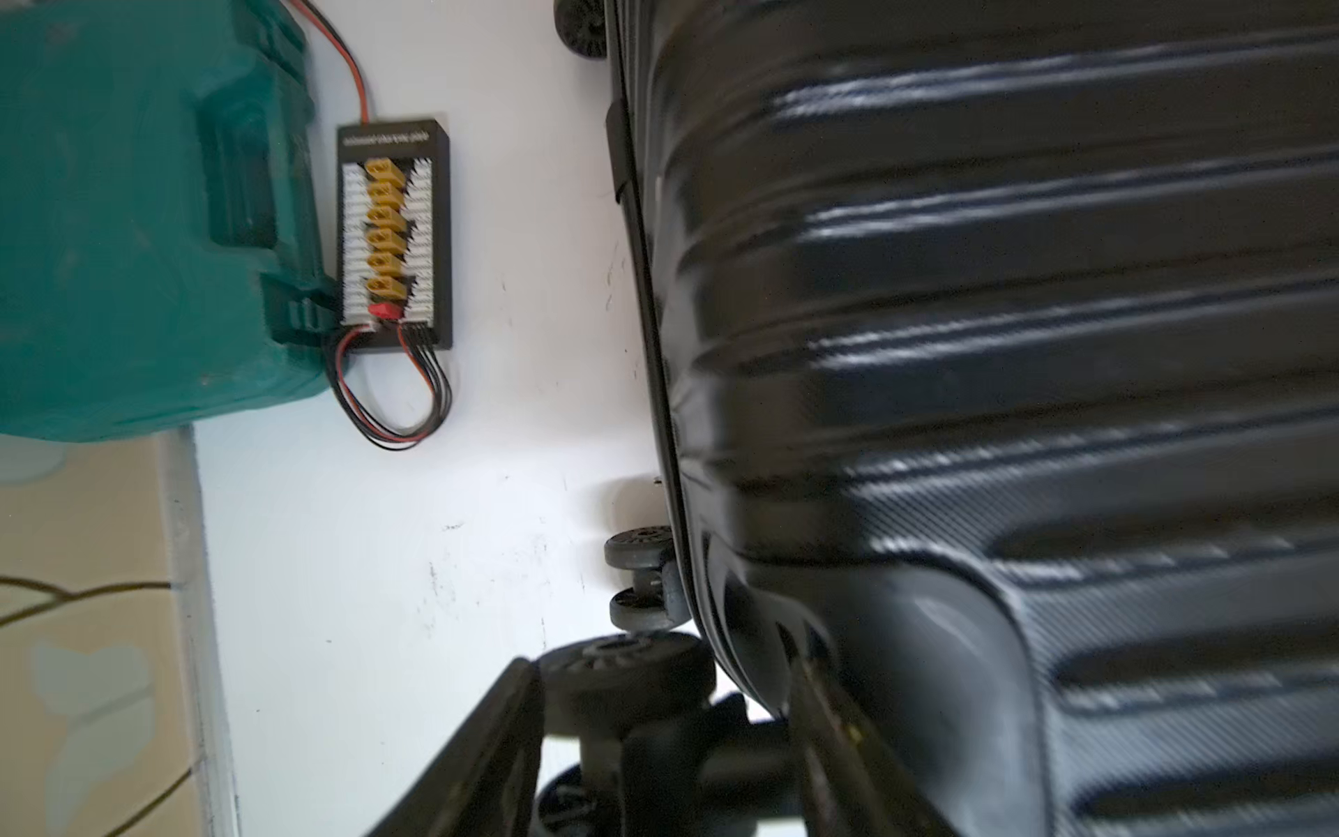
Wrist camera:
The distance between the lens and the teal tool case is 0.26 m.
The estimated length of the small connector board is 0.14 m.
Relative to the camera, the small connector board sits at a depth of 0.30 m.
